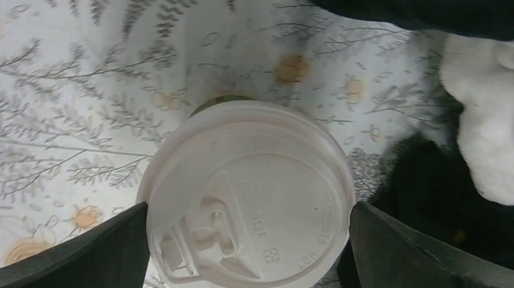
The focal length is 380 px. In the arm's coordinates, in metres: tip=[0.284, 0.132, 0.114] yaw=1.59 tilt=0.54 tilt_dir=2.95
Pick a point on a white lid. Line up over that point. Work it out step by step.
White lid: pixel (247, 190)
Spot straight below the gripper: (250, 210)
Error right in the image ≈ -0.002 m
Error up in the image ≈ 0.012 m
Image right, in the arm's axes = (cos(yaw), sin(yaw)) = (cos(1.59), sin(1.59)) = (-0.019, 1.000)
Image up, in the arm's axes = (-sin(yaw), cos(yaw)) = (-1.000, -0.019)
Move = error right × image right + error up × image up = -0.002 × (-0.019, 1.000) + 0.012 × (-1.000, -0.019) = (-0.012, -0.002) m
Goal = tip + move = (0.284, 0.132) + (-0.012, -0.002) = (0.272, 0.130) m
Distance to move = √((-0.012)² + (-0.002)²) = 0.012 m
Lined up before the move (within 0.02 m)? 0.012 < 0.02, so yes
